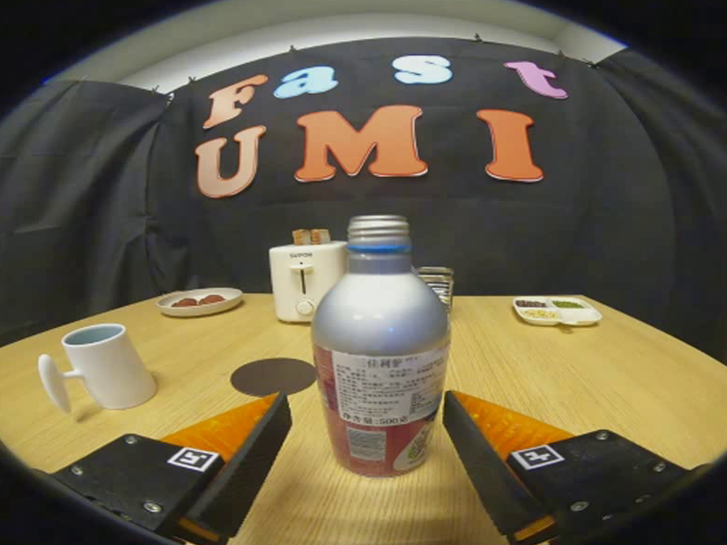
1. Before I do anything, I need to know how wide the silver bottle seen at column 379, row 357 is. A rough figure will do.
7 centimetres
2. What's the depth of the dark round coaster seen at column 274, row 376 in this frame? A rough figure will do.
34 centimetres
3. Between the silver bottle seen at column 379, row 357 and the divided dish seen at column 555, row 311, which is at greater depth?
The divided dish
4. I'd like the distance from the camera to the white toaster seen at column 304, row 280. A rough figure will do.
54 centimetres
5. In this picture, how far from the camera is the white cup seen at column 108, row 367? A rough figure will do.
22 centimetres
